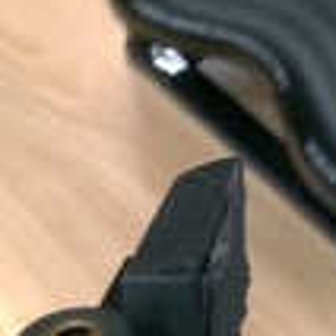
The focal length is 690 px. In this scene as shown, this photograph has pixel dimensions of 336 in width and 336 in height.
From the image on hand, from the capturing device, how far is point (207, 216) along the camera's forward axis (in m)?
0.085

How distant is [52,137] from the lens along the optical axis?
503mm

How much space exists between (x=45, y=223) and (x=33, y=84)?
0.112m

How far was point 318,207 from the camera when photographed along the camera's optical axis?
44.2 centimetres

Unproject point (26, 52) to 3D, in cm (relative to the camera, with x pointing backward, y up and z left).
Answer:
(-54.2, 8.6, 10.0)

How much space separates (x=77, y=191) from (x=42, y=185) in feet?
0.078

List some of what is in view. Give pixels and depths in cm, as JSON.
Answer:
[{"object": "black shelf", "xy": [312, 20], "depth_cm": 34.9}]

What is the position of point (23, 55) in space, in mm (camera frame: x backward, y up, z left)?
(-540, 83, 102)

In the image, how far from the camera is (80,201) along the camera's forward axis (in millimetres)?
477

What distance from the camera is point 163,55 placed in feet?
1.689

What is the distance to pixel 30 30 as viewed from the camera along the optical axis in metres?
0.551

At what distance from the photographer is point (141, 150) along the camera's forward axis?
1.603 feet

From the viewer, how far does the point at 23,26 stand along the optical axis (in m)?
0.553
